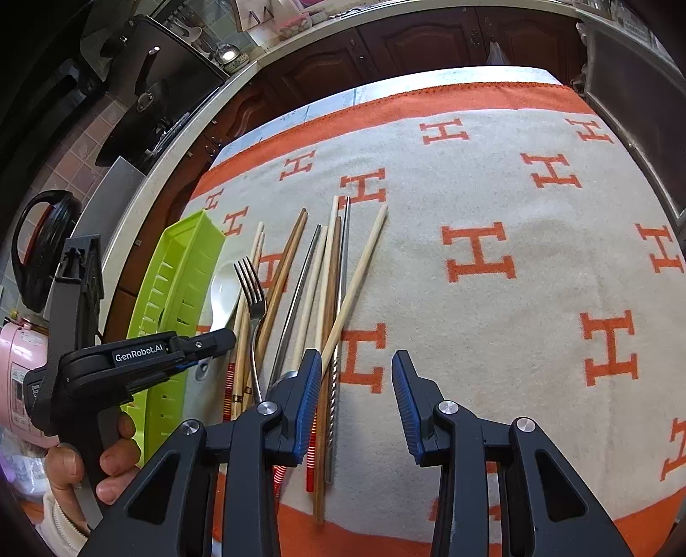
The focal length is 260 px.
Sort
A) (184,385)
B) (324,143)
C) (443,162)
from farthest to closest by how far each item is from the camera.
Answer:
(324,143), (184,385), (443,162)

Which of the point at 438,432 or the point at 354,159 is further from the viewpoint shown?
the point at 354,159

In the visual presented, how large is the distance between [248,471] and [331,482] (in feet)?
0.40

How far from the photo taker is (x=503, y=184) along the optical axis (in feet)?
0.57

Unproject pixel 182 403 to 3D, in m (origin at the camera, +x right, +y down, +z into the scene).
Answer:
(-0.185, 0.118, 0.221)

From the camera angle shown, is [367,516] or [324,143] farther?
[324,143]

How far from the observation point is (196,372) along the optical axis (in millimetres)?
229

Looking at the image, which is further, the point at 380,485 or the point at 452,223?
the point at 452,223

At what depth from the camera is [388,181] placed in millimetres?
220

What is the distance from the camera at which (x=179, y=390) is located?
22.1cm

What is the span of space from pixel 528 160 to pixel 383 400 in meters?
0.23

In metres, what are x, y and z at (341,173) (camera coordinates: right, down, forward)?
(-0.014, -0.124, 0.250)

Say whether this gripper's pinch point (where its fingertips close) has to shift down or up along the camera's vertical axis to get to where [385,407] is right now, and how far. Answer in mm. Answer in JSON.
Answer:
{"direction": "down", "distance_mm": 33}

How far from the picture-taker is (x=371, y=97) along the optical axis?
0.31 meters

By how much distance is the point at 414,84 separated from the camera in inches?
11.50

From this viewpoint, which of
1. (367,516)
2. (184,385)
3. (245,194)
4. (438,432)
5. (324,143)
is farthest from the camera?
(245,194)

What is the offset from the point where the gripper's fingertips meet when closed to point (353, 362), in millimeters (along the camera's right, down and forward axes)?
(-2, 9, 40)

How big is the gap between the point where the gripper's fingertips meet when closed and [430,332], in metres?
0.06

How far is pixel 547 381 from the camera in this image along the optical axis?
0.12 m

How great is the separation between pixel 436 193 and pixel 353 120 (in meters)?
0.19

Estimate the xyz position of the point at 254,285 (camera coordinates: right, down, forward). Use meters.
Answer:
(-0.090, -0.007, 0.224)

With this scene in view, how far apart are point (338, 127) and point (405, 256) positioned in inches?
9.06

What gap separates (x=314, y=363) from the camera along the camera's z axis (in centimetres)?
11.0

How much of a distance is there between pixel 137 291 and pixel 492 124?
59.9cm

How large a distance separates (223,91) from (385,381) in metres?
0.79

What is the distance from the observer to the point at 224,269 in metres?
0.25

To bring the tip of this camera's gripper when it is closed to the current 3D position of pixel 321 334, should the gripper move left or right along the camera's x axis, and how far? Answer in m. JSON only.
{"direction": "left", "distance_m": 0.025}
